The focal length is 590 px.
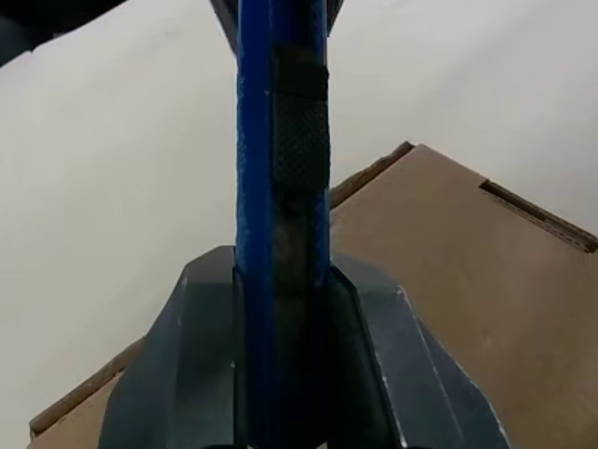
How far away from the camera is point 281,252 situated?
8.0cm

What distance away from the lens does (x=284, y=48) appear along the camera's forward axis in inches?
3.43

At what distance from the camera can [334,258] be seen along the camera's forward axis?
3.46 inches

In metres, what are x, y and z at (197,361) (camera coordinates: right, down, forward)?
(-0.011, 0.015, 0.065)

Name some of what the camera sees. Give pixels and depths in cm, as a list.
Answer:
- slim dark-blue pen-like cutter [279, 156]: 8.3 cm

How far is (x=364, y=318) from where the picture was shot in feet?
0.24

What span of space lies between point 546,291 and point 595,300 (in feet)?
0.03

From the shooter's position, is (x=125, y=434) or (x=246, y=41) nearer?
(x=125, y=434)

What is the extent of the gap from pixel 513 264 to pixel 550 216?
0.050 feet

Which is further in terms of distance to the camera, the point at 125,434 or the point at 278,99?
the point at 278,99

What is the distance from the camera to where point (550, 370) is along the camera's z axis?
0.397 ft

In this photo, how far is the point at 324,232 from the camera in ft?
0.28

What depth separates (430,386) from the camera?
6.5 cm

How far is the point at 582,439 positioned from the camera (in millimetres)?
111

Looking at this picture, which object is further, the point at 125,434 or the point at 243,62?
the point at 243,62

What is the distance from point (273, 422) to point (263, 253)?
22mm

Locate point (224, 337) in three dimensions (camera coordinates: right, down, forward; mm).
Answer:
(-9, 13, 68)
